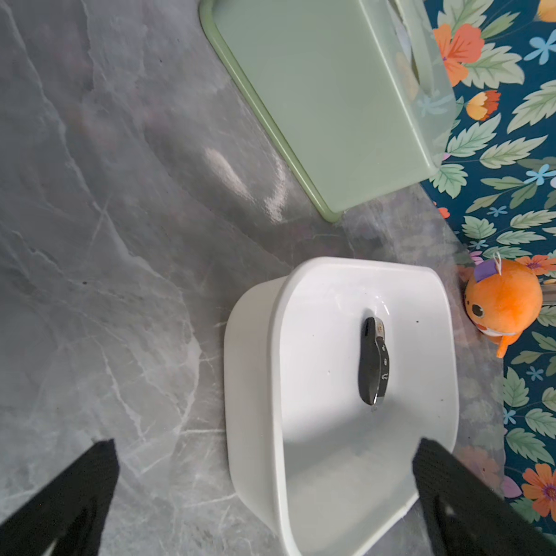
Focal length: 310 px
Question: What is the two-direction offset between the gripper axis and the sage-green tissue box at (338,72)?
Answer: 43 mm to the right, then 110 mm up

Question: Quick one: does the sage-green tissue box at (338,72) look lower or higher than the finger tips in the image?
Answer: higher

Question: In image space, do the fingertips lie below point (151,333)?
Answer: yes

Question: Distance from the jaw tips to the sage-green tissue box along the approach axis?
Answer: 177 mm

